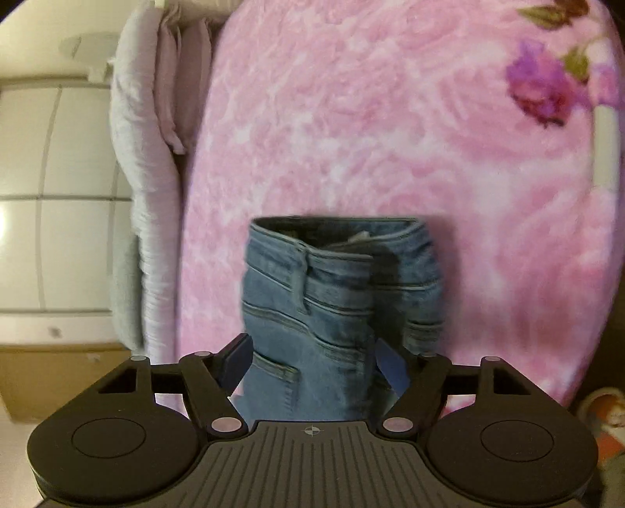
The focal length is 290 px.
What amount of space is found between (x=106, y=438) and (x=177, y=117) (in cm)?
83.7

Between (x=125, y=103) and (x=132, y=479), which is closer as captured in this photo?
(x=132, y=479)

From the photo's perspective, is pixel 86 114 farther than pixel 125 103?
Yes

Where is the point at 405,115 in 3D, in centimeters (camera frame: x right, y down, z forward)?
(7.4, -12.4, 20.2)

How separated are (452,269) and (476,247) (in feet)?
0.075

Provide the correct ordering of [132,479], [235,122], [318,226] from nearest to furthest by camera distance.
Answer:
[132,479] < [318,226] < [235,122]

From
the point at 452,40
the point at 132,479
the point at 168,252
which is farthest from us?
the point at 168,252

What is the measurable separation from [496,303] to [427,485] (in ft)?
0.499

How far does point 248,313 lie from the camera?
0.882ft

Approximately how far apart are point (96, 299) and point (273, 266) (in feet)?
7.708

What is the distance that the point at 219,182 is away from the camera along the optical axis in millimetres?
540

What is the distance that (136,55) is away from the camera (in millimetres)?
495

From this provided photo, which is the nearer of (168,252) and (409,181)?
(409,181)

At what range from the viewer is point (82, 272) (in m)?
1.711

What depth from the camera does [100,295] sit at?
186.1cm

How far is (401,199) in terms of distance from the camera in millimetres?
213

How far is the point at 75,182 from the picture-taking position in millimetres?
1500

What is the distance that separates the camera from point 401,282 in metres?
0.182

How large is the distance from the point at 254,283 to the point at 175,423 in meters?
0.205

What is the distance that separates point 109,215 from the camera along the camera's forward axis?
5.819ft

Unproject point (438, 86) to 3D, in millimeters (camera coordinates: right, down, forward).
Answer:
(95, -139, 174)

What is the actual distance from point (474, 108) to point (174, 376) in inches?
8.80

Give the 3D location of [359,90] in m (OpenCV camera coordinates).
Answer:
(0.044, -0.173, 0.241)
